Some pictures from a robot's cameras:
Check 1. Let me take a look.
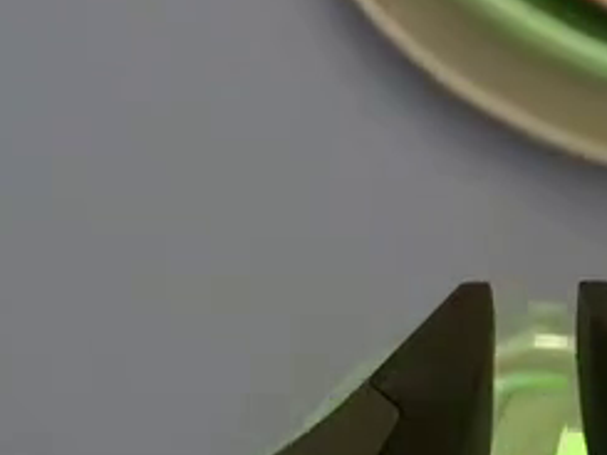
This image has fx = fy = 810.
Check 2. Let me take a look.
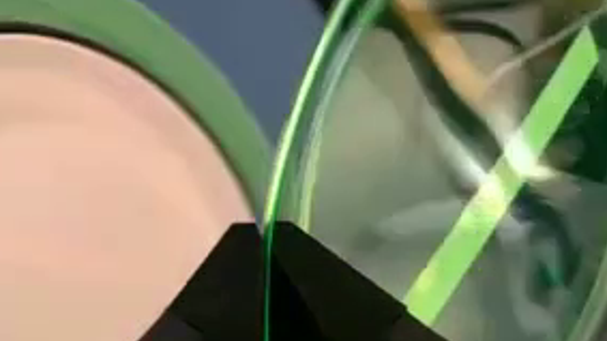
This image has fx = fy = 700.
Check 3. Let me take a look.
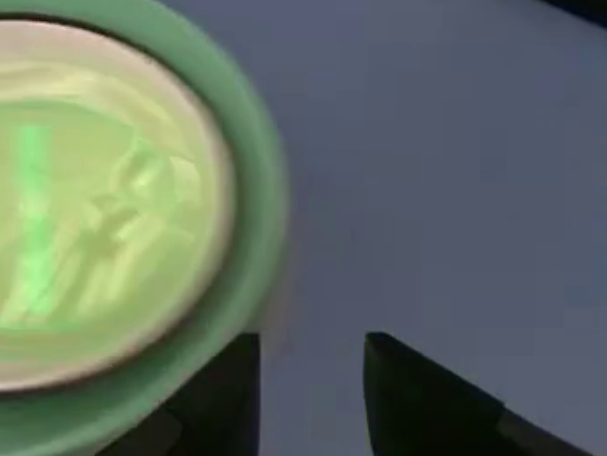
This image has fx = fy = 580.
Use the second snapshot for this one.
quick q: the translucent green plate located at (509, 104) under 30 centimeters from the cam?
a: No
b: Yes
b
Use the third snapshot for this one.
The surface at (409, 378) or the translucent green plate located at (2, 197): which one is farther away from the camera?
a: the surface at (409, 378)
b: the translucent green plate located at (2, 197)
b
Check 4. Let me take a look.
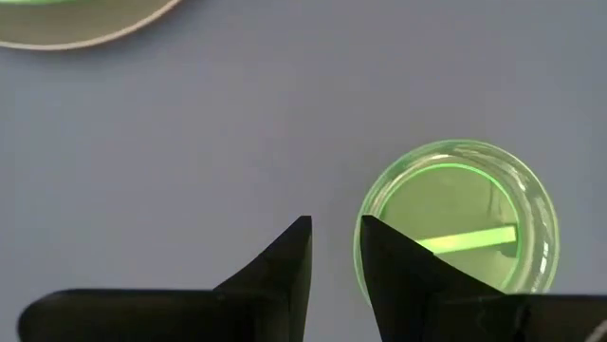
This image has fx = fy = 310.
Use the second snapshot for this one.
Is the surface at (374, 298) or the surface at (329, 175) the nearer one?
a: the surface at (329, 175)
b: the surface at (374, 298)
b
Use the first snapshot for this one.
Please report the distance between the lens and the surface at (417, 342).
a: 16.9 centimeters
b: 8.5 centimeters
b
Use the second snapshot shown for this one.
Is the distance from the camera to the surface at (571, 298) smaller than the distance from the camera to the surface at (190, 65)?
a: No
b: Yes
b
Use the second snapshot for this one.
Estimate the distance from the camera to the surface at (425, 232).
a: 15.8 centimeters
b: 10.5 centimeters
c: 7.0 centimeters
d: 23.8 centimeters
a
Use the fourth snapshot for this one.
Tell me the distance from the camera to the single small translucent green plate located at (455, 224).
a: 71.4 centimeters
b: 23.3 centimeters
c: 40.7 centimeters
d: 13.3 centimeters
b
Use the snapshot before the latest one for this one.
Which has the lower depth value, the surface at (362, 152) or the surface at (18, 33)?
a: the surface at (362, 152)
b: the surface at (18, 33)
b
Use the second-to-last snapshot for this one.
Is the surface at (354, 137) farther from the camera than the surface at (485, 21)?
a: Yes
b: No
b
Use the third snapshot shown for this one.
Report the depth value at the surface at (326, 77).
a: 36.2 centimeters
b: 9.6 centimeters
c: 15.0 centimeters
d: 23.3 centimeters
a
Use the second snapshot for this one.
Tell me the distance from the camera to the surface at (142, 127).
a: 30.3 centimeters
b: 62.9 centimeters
a
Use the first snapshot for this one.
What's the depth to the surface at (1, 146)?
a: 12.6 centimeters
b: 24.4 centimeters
b
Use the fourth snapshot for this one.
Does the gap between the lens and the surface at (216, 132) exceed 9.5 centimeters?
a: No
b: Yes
b
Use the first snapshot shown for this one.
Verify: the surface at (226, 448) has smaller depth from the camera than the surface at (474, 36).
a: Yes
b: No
a
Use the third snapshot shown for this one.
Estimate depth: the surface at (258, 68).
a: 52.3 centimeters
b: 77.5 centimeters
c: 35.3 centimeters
c
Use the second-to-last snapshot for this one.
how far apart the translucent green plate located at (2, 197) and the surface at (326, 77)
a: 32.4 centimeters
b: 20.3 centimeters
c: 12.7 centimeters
b
